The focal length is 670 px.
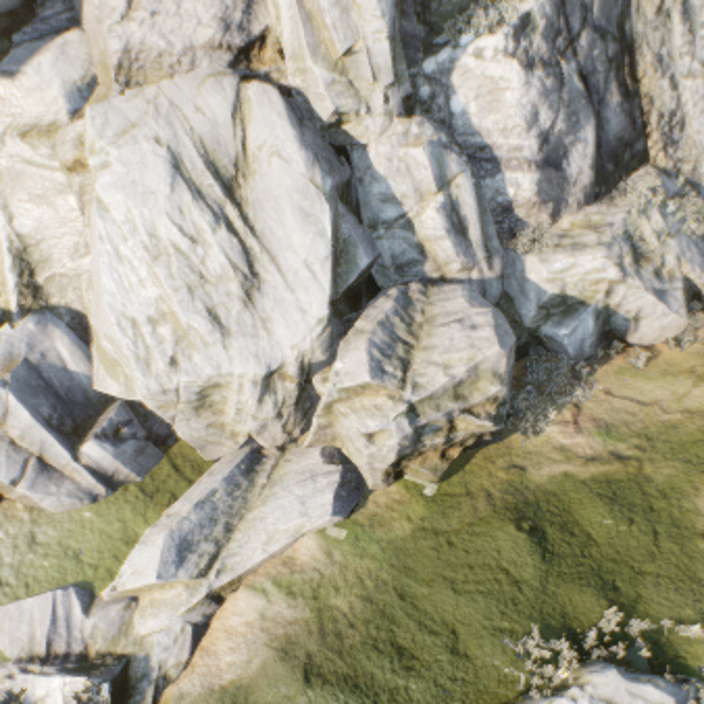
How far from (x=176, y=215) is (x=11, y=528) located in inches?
271

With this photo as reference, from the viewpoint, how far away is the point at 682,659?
9235 mm

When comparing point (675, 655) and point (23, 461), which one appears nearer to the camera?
point (675, 655)

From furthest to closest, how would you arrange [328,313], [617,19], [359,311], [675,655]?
1. [617,19]
2. [359,311]
3. [328,313]
4. [675,655]

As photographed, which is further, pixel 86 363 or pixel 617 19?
pixel 617 19

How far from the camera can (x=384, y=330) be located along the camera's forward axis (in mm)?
11936

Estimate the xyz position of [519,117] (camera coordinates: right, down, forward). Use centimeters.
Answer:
(324, -435, 1378)

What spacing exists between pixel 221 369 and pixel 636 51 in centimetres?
1081

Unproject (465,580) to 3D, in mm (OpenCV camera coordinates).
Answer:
(1912, 3881, 10709)

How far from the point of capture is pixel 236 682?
33.9ft

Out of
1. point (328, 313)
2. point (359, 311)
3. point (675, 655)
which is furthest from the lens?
point (359, 311)

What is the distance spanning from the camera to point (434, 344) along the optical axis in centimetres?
1186

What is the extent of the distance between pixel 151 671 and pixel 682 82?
15920mm

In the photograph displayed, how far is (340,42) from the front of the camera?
41.3 ft

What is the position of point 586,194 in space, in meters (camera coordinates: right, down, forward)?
(4.83, -3.08, 14.42)

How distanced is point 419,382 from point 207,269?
434 cm

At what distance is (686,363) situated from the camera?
13.1 m

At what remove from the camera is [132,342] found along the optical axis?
12.4 m

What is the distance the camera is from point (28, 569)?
1234 cm

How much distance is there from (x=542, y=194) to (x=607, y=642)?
8.68 meters

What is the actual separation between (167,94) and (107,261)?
3319mm

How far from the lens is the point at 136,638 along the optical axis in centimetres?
1138
